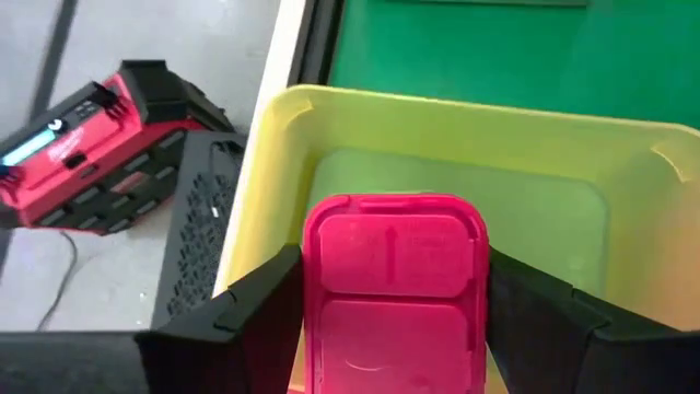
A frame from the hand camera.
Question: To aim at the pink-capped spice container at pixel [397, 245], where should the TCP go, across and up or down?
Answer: Move 1 mm right and 13 mm up.

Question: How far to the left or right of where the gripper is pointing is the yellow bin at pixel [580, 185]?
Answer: It's 116 mm right.

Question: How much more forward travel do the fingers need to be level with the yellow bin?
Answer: 90 mm or so.

